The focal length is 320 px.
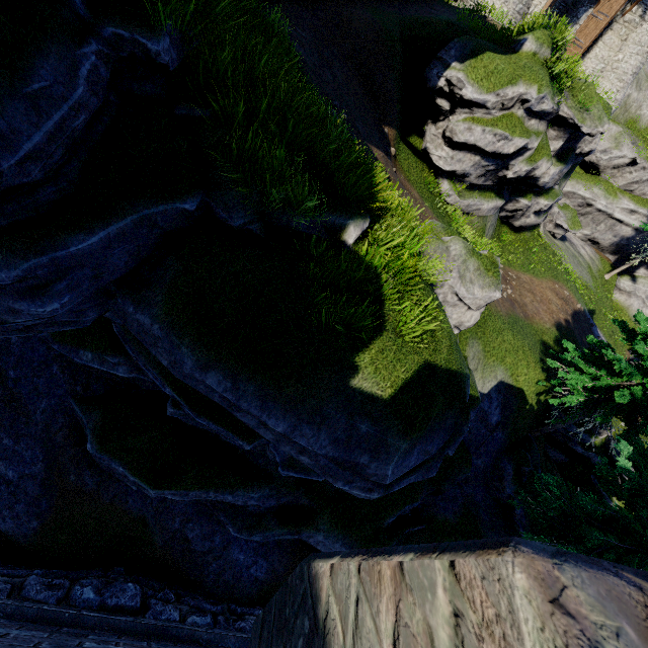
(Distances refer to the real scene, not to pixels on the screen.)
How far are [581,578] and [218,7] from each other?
7.84 meters

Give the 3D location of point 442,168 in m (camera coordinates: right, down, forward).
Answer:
(5.51, -7.20, 15.02)

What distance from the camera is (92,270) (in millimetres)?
4250

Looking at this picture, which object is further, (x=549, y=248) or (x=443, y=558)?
(x=549, y=248)

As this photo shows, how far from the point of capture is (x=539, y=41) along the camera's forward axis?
43.8 feet

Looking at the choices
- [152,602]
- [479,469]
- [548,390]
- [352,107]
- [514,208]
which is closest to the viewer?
[152,602]

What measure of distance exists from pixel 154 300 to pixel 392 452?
425 cm

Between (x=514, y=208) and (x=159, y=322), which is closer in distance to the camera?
(x=159, y=322)

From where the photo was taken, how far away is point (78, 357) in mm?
8289

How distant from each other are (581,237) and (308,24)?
3010 centimetres

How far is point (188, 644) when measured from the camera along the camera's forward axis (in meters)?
2.36

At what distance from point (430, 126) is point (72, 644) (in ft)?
59.7

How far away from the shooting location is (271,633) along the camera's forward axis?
1475 millimetres

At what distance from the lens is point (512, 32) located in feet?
46.2

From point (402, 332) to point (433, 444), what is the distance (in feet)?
6.50

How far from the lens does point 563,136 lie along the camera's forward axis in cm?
1619

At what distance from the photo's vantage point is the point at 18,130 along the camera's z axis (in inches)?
125

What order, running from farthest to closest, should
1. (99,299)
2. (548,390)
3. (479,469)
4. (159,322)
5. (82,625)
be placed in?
1. (548,390)
2. (479,469)
3. (99,299)
4. (159,322)
5. (82,625)

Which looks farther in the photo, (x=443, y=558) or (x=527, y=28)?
(x=527, y=28)

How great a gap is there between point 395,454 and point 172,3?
6835mm

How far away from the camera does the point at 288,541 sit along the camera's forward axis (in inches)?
405

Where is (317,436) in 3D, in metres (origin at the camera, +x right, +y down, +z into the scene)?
(-0.10, 1.70, 4.88)

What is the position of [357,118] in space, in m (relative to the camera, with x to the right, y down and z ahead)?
(1.14, -6.91, 10.92)
